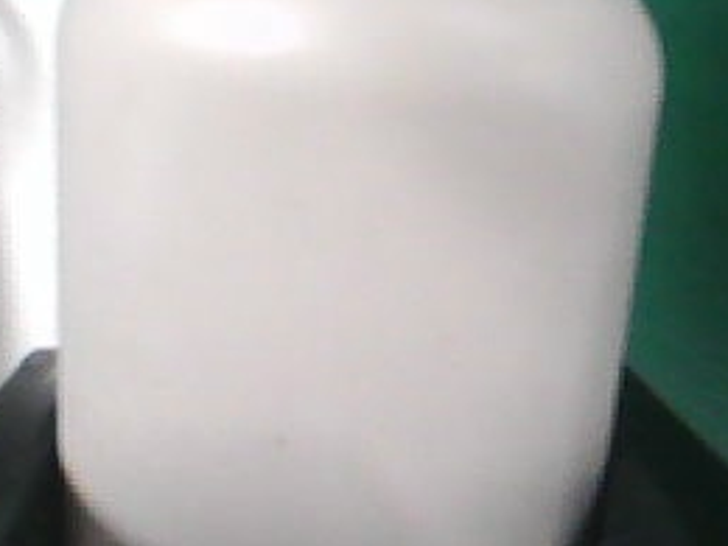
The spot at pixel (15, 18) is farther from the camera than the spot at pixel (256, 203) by 165 mm.
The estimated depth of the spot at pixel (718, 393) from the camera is 251 mm.
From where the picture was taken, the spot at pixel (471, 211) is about 93 mm away.
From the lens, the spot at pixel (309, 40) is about 88 mm away.
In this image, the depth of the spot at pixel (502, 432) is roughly 100 mm.
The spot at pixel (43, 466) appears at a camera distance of 104 mm.
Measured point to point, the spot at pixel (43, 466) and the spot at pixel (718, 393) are 170 mm apart.
